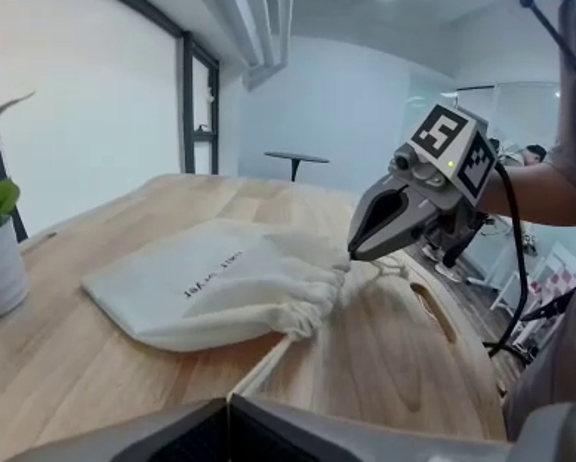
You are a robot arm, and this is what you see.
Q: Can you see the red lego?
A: no
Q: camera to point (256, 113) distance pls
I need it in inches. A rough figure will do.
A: 121 inches
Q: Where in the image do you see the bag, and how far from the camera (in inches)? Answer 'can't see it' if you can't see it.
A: (221, 290), 8 inches
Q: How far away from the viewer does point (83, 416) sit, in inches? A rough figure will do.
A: 3 inches
